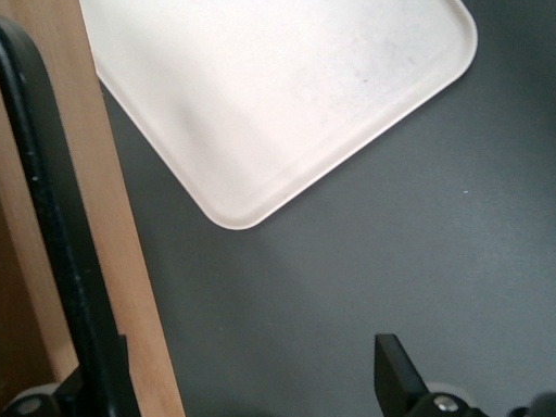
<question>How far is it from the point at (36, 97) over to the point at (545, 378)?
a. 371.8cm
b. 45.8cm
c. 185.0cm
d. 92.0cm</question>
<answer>b. 45.8cm</answer>
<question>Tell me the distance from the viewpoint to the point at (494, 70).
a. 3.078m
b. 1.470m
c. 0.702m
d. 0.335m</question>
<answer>d. 0.335m</answer>
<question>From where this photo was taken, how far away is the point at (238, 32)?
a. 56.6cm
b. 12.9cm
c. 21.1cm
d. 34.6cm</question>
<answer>d. 34.6cm</answer>
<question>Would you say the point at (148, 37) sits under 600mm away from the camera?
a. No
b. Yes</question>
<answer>b. Yes</answer>
